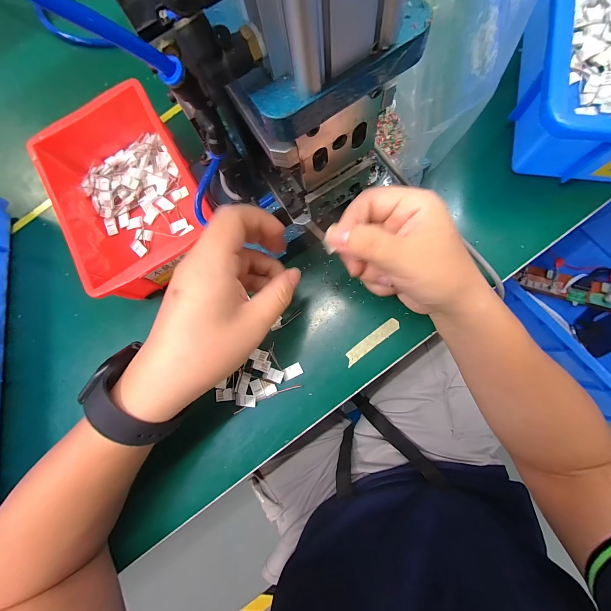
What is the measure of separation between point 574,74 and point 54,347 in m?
0.62

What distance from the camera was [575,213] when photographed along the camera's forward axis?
27.1cm

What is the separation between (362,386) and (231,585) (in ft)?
3.35

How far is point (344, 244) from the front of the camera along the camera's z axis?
195 millimetres

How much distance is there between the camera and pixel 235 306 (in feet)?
0.58

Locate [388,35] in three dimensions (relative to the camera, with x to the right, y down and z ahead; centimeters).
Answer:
(3.6, -11.7, 12.1)

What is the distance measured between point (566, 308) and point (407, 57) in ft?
2.88

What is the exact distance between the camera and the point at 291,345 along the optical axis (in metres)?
0.28

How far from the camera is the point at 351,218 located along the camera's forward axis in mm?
205

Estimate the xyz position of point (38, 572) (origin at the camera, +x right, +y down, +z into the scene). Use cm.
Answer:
(-18.3, 18.3, 19.1)

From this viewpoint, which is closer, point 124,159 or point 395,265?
point 395,265

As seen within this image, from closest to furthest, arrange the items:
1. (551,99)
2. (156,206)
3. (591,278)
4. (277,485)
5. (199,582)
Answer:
(551,99) < (156,206) < (277,485) < (591,278) < (199,582)

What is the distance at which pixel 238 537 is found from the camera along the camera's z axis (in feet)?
2.98

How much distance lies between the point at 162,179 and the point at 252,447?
30.8 centimetres

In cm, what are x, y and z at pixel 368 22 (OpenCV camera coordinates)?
(2.6, -11.5, 11.3)

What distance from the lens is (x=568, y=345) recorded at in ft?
1.72

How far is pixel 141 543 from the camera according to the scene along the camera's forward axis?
262mm

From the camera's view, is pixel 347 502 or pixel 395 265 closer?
pixel 395 265

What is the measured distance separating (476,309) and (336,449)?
363mm

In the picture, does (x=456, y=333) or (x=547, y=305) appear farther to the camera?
(x=547, y=305)

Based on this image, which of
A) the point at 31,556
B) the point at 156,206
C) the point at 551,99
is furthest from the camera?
the point at 156,206

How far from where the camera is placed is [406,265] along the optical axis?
0.610ft

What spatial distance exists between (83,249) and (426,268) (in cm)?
33.0
